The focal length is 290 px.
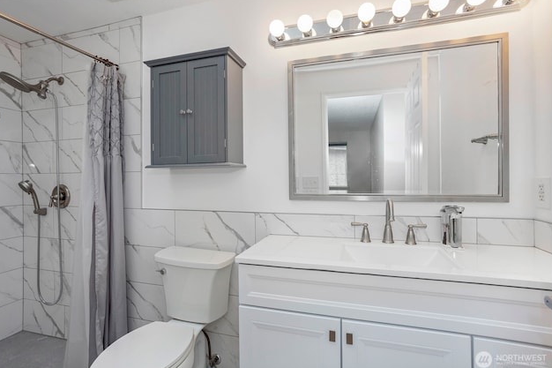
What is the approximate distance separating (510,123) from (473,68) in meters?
0.31

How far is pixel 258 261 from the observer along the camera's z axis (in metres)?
1.17

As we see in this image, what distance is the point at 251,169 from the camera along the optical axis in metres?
1.69

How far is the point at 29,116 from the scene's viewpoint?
222 centimetres

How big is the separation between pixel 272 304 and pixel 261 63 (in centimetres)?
128

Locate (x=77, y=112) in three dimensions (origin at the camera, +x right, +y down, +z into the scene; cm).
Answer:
(-145, -52, 208)

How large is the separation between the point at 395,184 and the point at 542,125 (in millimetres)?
633

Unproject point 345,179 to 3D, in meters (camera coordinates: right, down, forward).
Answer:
(0.37, -0.02, 1.54)

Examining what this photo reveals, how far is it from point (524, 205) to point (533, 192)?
66 mm

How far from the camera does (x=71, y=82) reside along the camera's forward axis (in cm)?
210

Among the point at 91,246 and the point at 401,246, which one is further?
the point at 91,246

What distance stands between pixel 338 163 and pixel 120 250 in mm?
1433

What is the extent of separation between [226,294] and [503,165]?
1.53 meters

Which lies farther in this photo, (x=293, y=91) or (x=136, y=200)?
(x=136, y=200)

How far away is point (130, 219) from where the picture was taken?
1.94 metres

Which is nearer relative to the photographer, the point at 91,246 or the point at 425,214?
the point at 425,214

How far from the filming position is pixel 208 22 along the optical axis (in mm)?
1772

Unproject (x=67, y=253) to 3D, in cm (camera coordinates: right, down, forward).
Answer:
(-155, 52, 213)

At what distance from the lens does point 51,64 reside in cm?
216

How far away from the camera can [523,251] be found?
1.24 m

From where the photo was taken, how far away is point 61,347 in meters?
2.07
